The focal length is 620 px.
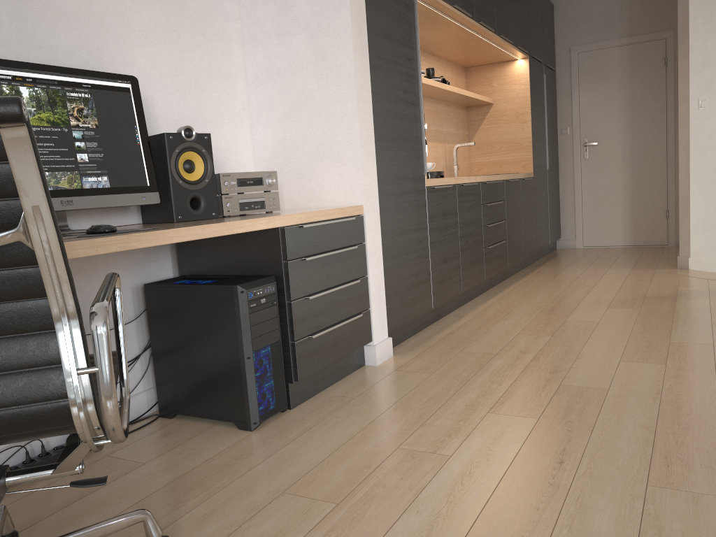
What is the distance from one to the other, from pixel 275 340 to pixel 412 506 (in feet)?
2.90

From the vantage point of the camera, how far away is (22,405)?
3.39 ft

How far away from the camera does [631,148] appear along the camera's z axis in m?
6.40

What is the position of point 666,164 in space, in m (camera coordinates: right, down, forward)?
(3.12, -1.05, 6.27)

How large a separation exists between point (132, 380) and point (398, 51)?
2.02 m

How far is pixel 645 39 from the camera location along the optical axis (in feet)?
20.3

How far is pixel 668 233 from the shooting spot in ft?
20.8

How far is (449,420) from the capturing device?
2165mm

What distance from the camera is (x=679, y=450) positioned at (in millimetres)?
1809

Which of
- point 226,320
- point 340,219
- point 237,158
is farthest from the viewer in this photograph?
point 237,158

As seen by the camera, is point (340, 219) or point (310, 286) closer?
point (310, 286)

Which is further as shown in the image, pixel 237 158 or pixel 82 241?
pixel 237 158

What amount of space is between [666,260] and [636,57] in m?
2.21

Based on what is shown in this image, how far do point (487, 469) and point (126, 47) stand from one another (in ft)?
6.55

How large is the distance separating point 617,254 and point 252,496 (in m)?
5.26

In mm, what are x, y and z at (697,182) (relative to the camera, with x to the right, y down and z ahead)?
(2637, -665, 4816)

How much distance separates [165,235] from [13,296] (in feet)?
2.51

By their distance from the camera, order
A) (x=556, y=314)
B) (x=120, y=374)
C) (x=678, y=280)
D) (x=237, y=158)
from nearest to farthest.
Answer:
(x=120, y=374) → (x=237, y=158) → (x=556, y=314) → (x=678, y=280)

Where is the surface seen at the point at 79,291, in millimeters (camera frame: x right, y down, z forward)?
(-990, 83, 2202)

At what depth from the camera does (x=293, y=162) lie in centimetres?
296

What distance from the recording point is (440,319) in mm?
3757

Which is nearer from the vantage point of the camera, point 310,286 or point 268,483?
point 268,483

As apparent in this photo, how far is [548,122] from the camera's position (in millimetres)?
6299
